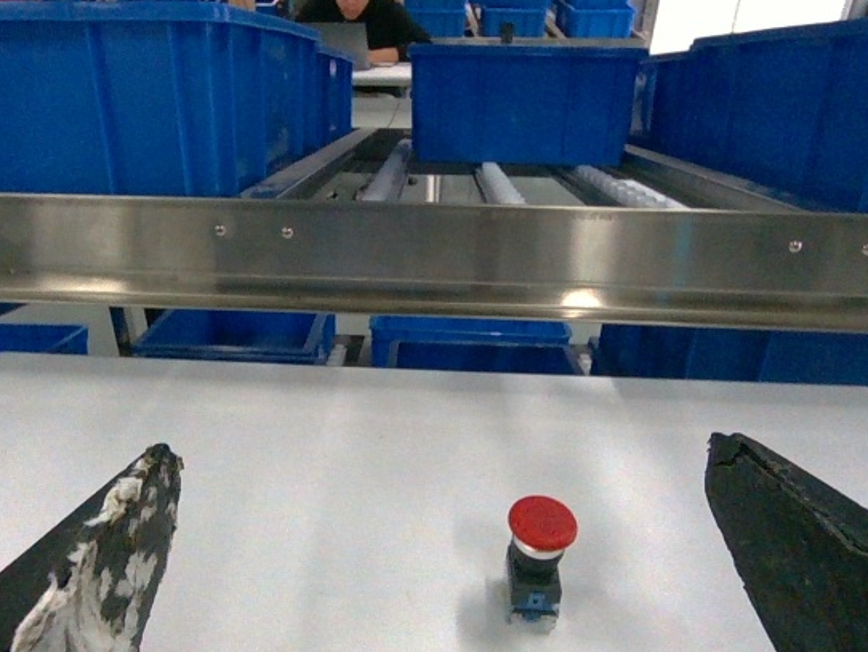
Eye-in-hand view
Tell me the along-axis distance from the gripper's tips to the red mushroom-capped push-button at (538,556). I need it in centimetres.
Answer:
16
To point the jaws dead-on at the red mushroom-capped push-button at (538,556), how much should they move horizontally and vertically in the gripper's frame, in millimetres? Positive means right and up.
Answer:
70, -227
